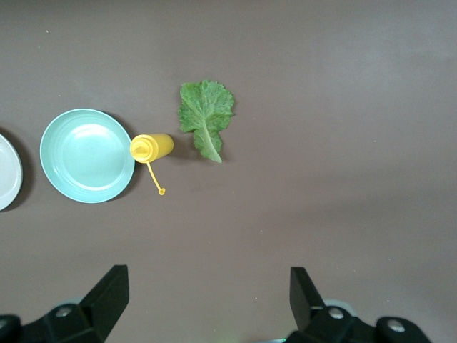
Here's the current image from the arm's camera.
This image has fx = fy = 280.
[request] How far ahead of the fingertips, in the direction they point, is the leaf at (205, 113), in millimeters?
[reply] About 418 millimeters, forward only.
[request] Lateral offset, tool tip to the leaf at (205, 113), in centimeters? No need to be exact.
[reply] Close to 4 centimeters to the left.
